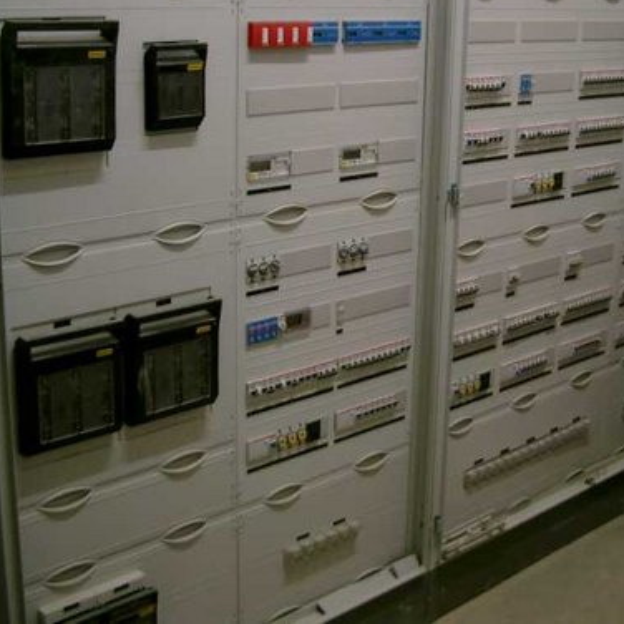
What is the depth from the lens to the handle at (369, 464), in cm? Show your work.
Opposite edges: (355, 471), (388, 453)
Real size across the line of sight ~ 8.5 cm
Apparent size = sqrt((388 - 355)**2 + (471 - 453)**2) = 38 px
Focal length ~ 1060 px
Depth = focal length * real size / apparent size = 1060 * 8.5 / 38 = 237.1 cm
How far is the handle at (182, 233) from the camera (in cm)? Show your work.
Opposite edges: (154, 237), (203, 232)
Real size across the line of sight ~ 9.0 cm
Apparent size = sqrt((203 - 154)**2 + (237 - 232)**2) = 49 px
Depth = focal length * real size / apparent size = 1060 * 9.0 / 49 = 194.7 cm
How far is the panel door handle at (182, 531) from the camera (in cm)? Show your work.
Opposite edges: (161, 540), (207, 524)
Real size across the line of sight ~ 9.4 cm
Apparent size = sqrt((207 - 161)**2 + (540 - 524)**2) = 49 px
Depth = focal length * real size / apparent size = 1060 * 9.4 / 49 = 203.3 cm
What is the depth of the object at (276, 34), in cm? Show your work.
Opposite edges: (247, 35), (313, 35)
Real size across the line of sight ~ 12.5 cm
Apparent size = 313 - 247 = 66 px
Depth = focal length * real size / apparent size = 1060 * 12.5 / 66 = 200.8 cm
